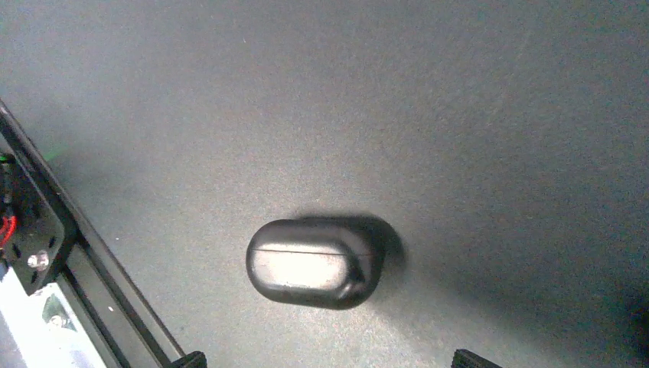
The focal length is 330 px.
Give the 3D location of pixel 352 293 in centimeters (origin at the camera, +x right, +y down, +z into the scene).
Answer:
(1.3, 4.4, 13.6)

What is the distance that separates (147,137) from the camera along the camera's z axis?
23.0 centimetres

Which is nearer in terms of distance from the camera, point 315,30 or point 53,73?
point 315,30

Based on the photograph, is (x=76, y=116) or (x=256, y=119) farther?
(x=76, y=116)

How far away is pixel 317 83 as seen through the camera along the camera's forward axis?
0.176 metres

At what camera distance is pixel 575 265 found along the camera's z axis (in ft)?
0.404

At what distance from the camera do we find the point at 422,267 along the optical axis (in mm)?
146

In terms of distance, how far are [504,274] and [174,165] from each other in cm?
19.5

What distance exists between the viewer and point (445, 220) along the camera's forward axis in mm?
144

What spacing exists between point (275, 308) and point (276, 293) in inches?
1.27

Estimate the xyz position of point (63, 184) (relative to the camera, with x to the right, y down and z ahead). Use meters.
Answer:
(-0.211, -0.001, 0.269)

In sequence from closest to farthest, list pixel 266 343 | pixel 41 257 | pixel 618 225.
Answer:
pixel 618 225
pixel 266 343
pixel 41 257

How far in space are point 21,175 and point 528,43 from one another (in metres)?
0.366

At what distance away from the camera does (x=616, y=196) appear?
0.393ft

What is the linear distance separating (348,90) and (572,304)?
5.14 inches

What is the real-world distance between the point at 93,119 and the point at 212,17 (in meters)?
0.131

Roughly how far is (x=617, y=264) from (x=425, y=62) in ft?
0.357

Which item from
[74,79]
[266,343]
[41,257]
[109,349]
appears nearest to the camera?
[266,343]

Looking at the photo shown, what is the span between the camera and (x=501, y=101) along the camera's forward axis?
0.138 meters

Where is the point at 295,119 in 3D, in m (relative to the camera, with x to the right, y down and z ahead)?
(-0.013, -0.035, 0.180)

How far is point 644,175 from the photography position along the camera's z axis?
117mm

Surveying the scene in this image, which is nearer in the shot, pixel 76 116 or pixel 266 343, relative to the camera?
pixel 266 343

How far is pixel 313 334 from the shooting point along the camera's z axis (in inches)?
6.50
